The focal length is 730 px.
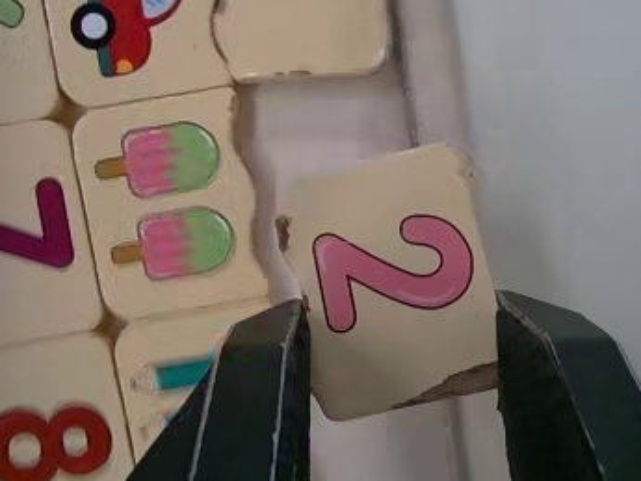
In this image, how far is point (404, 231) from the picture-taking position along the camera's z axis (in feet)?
0.318

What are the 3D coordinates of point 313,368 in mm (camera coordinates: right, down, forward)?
(-1, 17, 96)

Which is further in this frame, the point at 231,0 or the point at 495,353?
the point at 231,0

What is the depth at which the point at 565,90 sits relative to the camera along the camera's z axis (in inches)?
5.03

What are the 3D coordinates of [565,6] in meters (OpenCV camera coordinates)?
(0.042, -0.040, 0.127)

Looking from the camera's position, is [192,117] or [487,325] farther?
[192,117]

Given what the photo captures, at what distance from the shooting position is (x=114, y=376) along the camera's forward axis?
122mm

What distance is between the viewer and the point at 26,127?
0.119 m

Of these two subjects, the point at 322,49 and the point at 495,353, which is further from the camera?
the point at 322,49

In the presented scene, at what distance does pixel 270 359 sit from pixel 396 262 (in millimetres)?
24

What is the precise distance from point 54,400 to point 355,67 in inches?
2.93

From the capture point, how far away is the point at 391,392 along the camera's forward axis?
3.71 inches

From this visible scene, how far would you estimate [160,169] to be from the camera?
0.120m

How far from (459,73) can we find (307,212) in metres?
0.044

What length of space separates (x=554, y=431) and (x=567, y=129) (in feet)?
0.226

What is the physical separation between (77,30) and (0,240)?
36mm

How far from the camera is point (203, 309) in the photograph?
12.2cm

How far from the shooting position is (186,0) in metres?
0.120

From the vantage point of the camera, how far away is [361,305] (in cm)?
9.6

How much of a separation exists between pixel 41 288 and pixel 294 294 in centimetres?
4.2

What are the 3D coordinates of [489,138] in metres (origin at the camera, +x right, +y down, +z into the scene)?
(0.029, -0.017, 0.127)
